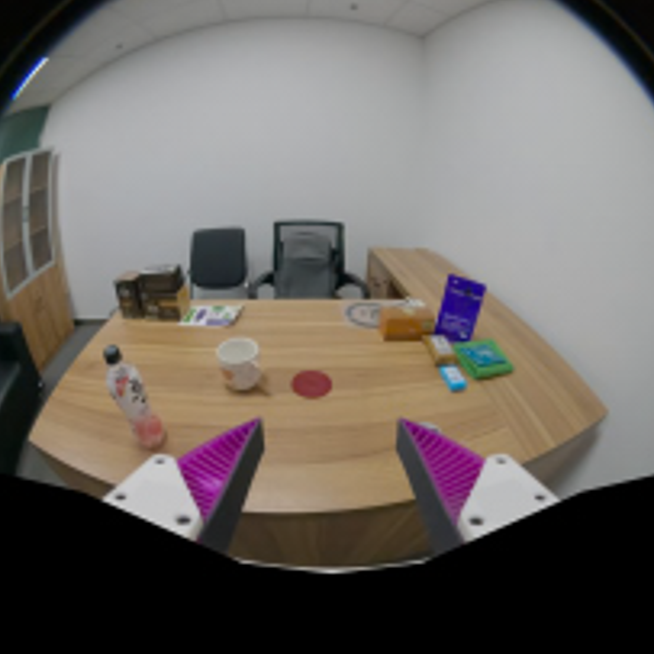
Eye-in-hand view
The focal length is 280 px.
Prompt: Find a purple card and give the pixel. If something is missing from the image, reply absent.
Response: (462, 304)

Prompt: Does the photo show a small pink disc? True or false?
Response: True

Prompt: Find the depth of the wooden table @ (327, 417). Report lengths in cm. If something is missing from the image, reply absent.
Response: About 54.0 centimetres

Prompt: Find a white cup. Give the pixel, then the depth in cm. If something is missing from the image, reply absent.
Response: (243, 365), 54.2 centimetres

